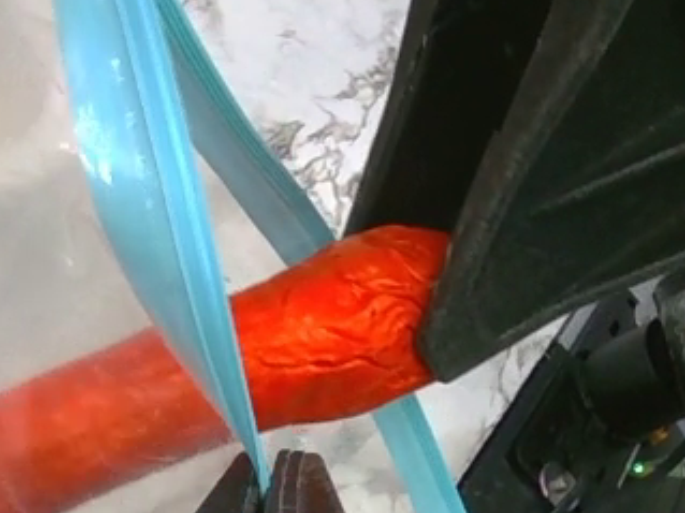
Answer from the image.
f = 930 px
(1) Where along the depth axis is pixel [301, 93], counting from the camera? Answer in inches. Leave out the unit.
Solution: 22.8
(2) Estimate the camera's range to pixel [531, 436]. Answer in inches. Leave out the unit.
Solution: 21.3
(3) Distance of pixel [123, 196] from camera < 5 inches?
Solution: Yes
(4) what depth is pixel [205, 509] at
Answer in inches. Leave out the unit.
Solution: 4.4
(5) Not the pixel distance, the real one: how far is pixel [301, 93] from pixel [205, 509]? Answer in inches. Leave out the unit.
Solution: 19.1
(6) Estimate the real-world distance between pixel [479, 441] and pixel [608, 445]. Answer in inches. Leave out the unit.
Solution: 3.9
(7) How far away from the viewer does pixel [301, 181] sit? Answer in inches. Leave out the unit.
Solution: 21.3
